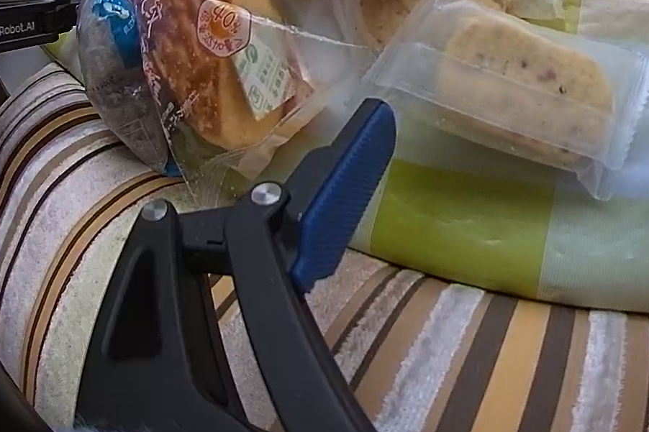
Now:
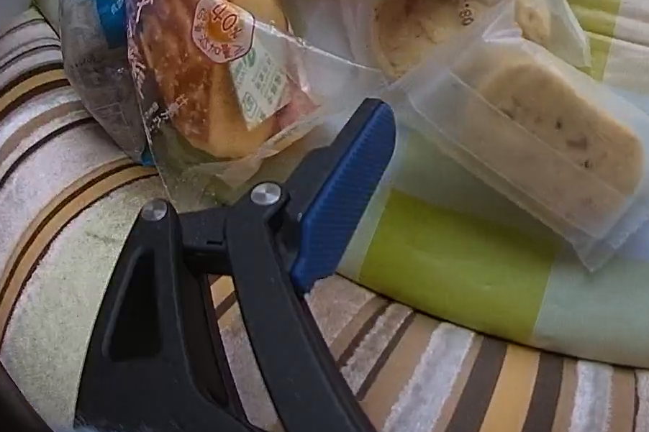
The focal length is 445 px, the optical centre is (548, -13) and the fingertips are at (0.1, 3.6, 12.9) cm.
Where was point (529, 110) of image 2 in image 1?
[493, 58]
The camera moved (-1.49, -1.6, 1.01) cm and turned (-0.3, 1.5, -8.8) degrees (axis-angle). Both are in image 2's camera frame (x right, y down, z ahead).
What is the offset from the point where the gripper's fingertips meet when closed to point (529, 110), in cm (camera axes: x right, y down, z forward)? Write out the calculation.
Match in image 1: (493, 58)
Lens distortion: small
Corrected for the turn = (493, 58) rotated by (0.3, -1.5, 8.8) degrees = (471, 46)
Shift in y = 46 - 110 = -64 px
Pixels from centre = 46 - (-13) = 59 px
Depth = (focal length * move down - pixels from centre * move ahead) / shift = (445 * (-1.6) - 59 * 1.01) / (-64) = (-712 - 59.59) / (-64) = -771.59 / (-64) = 12.1 cm
Right of the camera ~ -0.5 cm
Down from the camera ~ 3.5 cm
Offset = (right, down, depth) - fingertips = (-0.5, 3.5, 12.1) - (0.1, 3.6, 12.9) = (-0.6, -0.1, -0.8) cm
Would closing now pinch that exact spot? yes
